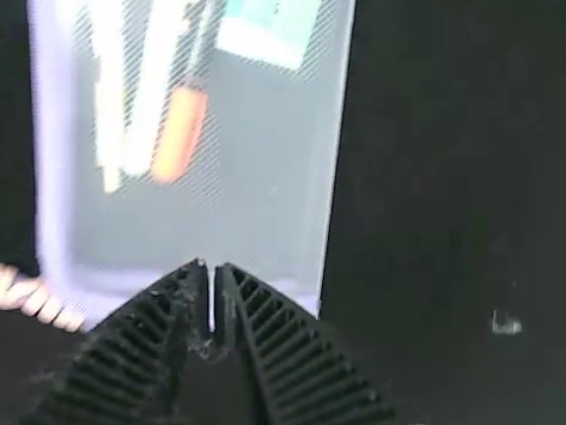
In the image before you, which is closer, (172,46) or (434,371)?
(172,46)

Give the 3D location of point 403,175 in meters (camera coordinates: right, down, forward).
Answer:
(0.059, -0.018, 0.270)

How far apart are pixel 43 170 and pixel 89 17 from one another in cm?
6.6

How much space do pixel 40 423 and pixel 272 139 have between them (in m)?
0.181

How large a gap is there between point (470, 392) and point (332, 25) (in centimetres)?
22.5

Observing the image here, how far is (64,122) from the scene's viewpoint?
8.73 inches

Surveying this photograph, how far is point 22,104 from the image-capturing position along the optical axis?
21.7 centimetres

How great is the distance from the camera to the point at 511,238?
0.298 m

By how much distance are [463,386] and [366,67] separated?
0.195m

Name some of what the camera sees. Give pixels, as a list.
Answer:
- purple-edged see-through pouch (236,208)

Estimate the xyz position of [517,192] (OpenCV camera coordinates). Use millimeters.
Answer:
(121, -11, 290)

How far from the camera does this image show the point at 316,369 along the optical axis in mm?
100

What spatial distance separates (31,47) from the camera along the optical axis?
0.691ft

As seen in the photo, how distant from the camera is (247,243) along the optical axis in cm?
26.1

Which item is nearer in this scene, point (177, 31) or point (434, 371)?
point (177, 31)

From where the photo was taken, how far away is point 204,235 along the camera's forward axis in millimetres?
254

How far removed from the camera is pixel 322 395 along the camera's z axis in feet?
0.309
